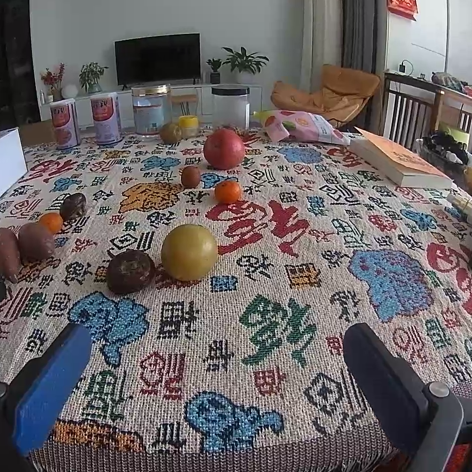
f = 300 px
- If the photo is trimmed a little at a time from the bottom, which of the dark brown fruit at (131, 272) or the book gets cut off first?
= the dark brown fruit
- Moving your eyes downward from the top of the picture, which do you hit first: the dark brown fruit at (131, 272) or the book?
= the book
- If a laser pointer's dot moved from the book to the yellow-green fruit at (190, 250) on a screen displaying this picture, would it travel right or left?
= left
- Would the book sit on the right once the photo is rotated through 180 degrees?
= no
